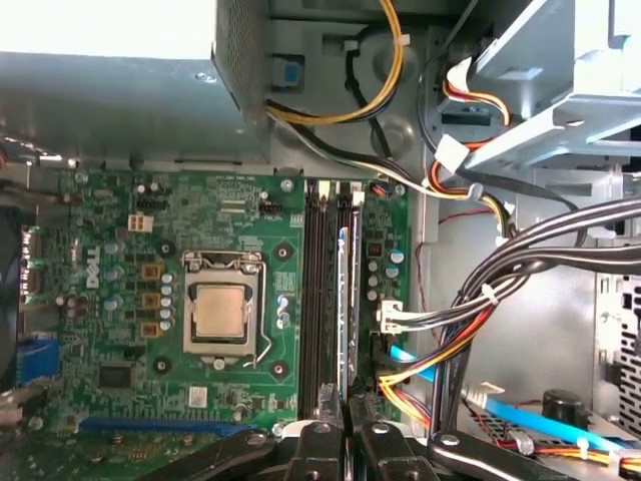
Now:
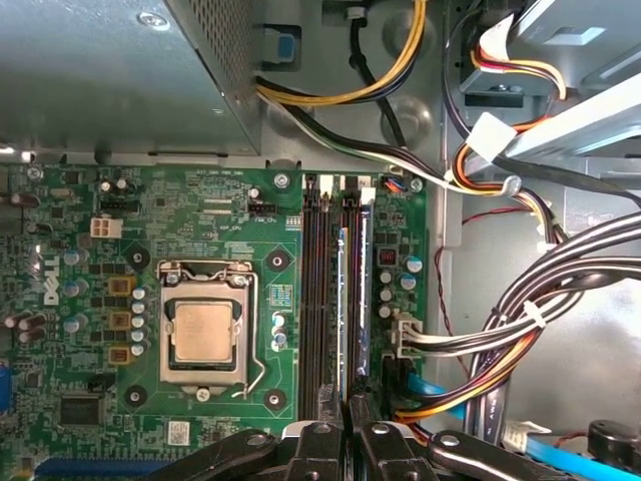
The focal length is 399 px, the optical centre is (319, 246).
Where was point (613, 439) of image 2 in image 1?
[562, 403]
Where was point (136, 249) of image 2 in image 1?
[164, 241]
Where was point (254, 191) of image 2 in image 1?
[264, 194]
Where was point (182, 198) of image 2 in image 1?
[203, 199]
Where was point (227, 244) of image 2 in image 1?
[241, 237]
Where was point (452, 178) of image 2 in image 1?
[428, 185]
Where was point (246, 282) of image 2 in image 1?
[257, 269]
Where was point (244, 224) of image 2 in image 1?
[255, 221]
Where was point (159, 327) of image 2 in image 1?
[183, 306]
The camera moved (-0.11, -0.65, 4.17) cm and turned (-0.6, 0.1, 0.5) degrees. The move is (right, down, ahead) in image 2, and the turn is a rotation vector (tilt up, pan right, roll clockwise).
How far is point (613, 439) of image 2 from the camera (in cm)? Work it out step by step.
In image 1: (562, 403)
Lens distortion: small
Corrected for the turn = (562, 403) rotated by (0.6, -0.1, -0.5) degrees = (561, 396)
Parallax in x = 561 − 613 = -52 px
Pixels from centre = 561 − 319 = 242 px
Depth = (focal length × move right − pixels from centre × move ahead) / parallax = (399 × (-0.11) − 242 × 4.17) / (-52) = (-43.89 − 1009.14) / (-52) = -1053.03 / (-52) = 20.3 cm
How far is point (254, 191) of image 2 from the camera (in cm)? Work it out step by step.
In image 1: (264, 194)
Lens distortion: small
Corrected for the turn = (264, 194) rotated by (0.6, -0.1, -0.5) degrees = (263, 190)
Parallax in x = 263 − 254 = 9 px, too small to triangulate
Depth ≈ 20.6 cm
